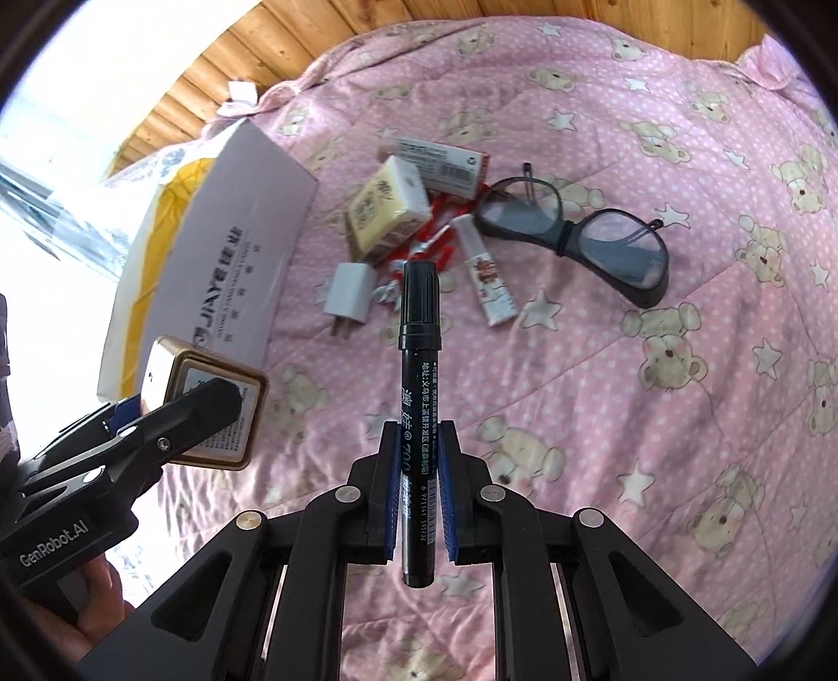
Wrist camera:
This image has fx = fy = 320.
To grasp the black marker near (417, 377), what opening width is needed? (in m) Answer in JSON. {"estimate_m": 0.013}
Can you tell how far the black marker near (417, 377) is from the camera? (in m) Answer in JSON. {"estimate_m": 0.115}
How distant is the black marker near (417, 377) from the tin near (229, 442)? (in m) Answer in JSON. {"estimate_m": 0.085}
